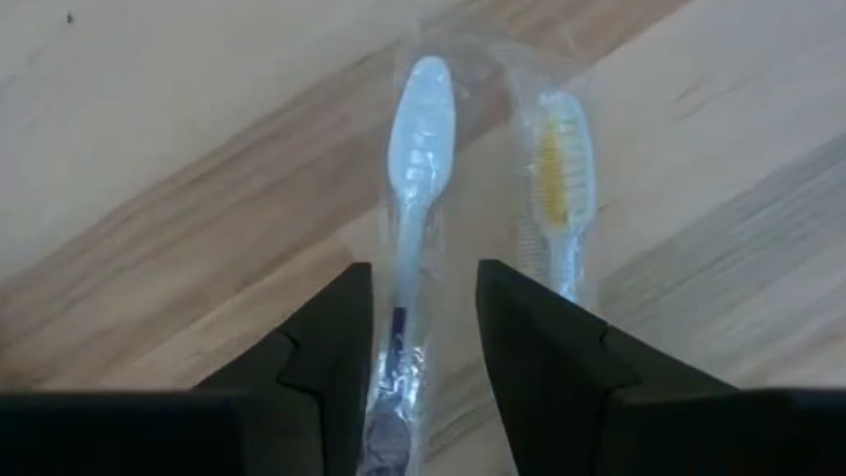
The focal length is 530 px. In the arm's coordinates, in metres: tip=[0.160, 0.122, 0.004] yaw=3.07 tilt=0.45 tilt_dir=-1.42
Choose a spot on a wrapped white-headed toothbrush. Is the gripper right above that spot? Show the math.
Wrapped white-headed toothbrush: at (419, 154)
Going straight down, the gripper lands at: (432, 274)
Gap right in the image ≈ -0.002 m
Gap up in the image ≈ 0.028 m
Image right, in the arm's axes = (cos(yaw), sin(yaw)) = (cos(3.07), sin(3.07)) = (-0.997, 0.072)
Image up, in the arm's axes = (-sin(yaw), cos(yaw)) = (-0.072, -0.997)
Move = gap right × image right + gap up × image up = -0.002 × (-0.997, 0.072) + 0.028 × (-0.072, -0.997) = (0.000, -0.028) m
Goal = tip + move = (0.160, 0.122) + (0.000, -0.028) = (0.160, 0.094) m
Length of the move = √(0.000² + (-0.028)²) = 0.028 m
Lined up (within 0.02 m)? 0.028 ≥ 0.02, so no
